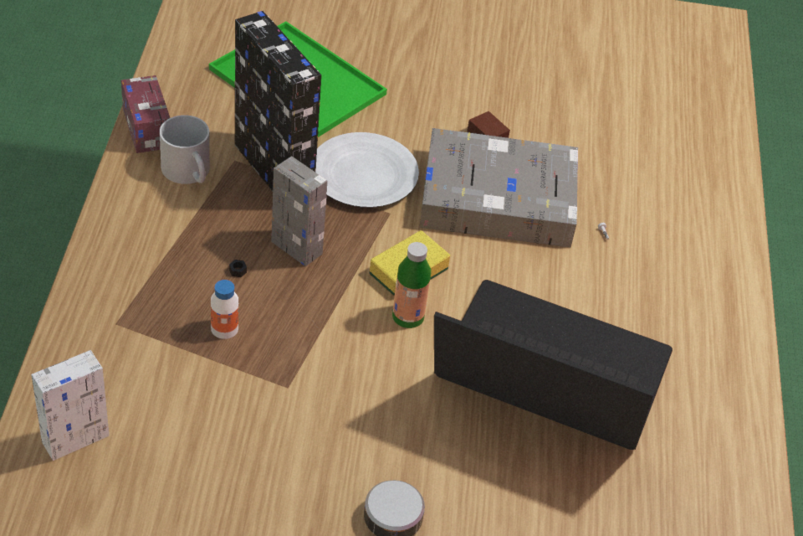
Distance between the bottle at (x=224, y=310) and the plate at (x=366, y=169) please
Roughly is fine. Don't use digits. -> forty-seven centimetres
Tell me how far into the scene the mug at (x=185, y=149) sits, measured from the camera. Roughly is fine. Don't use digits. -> two hundred forty-two centimetres
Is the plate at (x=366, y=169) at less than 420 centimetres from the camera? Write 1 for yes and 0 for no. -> 1
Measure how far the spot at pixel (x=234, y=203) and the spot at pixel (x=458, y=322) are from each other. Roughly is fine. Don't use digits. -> fifty-eight centimetres
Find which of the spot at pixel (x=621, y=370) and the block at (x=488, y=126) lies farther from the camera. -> the block at (x=488, y=126)
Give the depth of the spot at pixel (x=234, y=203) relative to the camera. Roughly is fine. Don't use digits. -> two hundred forty-five centimetres
